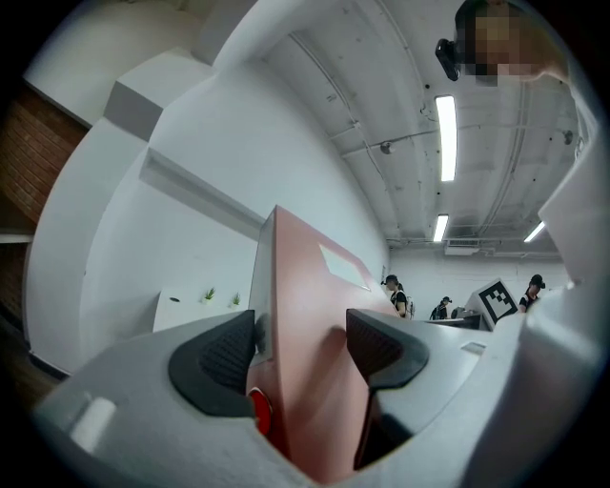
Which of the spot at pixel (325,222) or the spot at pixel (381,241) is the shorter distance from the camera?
The spot at pixel (325,222).
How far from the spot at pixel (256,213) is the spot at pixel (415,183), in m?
3.14 m.
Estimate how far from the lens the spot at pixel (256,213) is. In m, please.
1.06 m.
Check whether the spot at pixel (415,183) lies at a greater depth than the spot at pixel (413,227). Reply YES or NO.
NO.
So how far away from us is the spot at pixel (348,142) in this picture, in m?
1.94 m.
